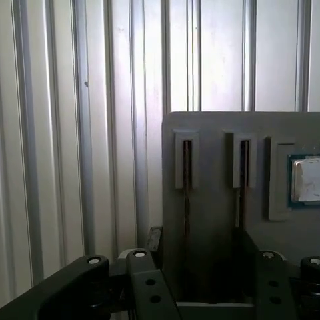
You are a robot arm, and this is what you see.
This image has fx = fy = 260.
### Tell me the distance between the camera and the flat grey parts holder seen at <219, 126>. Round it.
About 0.18 meters

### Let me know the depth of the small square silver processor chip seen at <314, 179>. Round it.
About 0.17 meters

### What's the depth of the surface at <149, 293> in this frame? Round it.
About 0.08 meters

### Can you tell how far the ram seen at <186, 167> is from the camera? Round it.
About 0.17 meters

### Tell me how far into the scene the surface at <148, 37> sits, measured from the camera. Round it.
About 0.18 meters

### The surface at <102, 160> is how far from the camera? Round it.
About 0.19 meters

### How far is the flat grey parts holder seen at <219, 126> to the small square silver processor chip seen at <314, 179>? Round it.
About 0.07 meters

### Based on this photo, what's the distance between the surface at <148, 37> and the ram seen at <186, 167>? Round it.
About 0.10 meters

